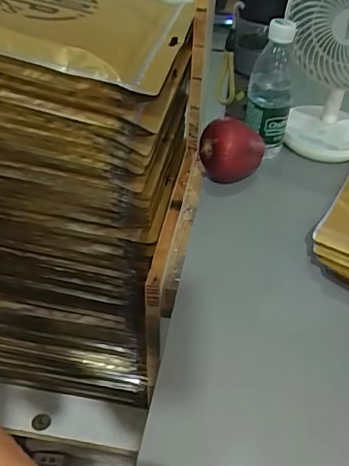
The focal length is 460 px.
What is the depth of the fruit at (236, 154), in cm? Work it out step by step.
Endpoints: (228, 117), (228, 184)
Actual size ≈ 8.8 cm
Size in the image = 184 − 117 = 67 px
Distance from the camera = focal length × actual size ÷ size in the image = 460 × 8.8 ÷ 67 = 60.4 cm
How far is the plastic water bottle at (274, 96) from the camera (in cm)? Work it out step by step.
Endpoints: (277, 18), (265, 158)
Actual size ≈ 19.0 cm
Size in the image = √((277 − 265)² + (158 − 18)²) = 141 px
Distance from the camera = focal length × actual size ÷ size in the image = 460 × 19.0 ÷ 141 = 62.0 cm
